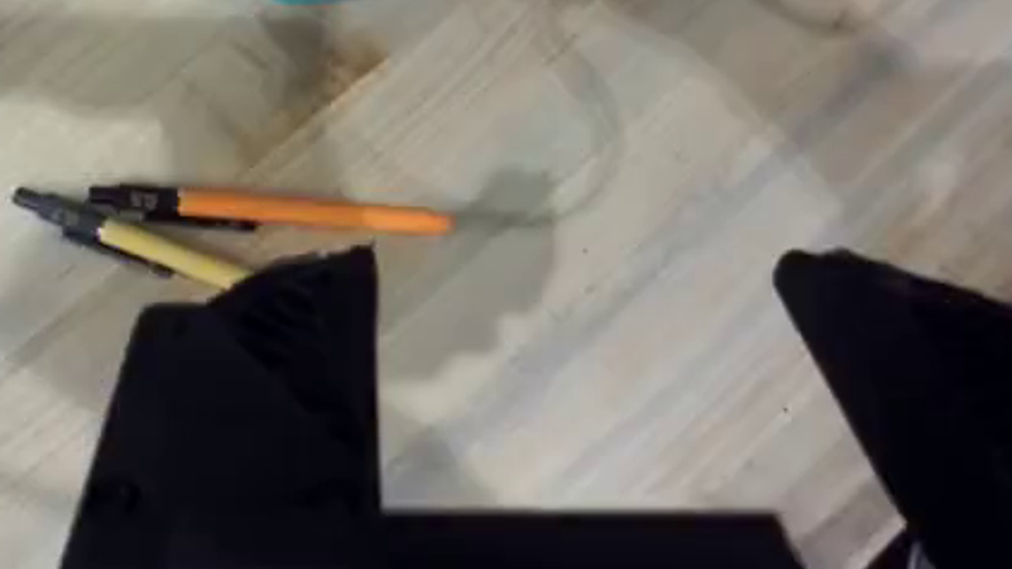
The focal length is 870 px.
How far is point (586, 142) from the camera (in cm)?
38.9
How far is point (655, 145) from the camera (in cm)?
39.8
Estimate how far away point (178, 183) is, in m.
0.343
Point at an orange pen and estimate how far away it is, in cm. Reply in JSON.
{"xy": [166, 205], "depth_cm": 33.5}
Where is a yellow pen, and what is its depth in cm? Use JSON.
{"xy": [70, 217], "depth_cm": 32.7}
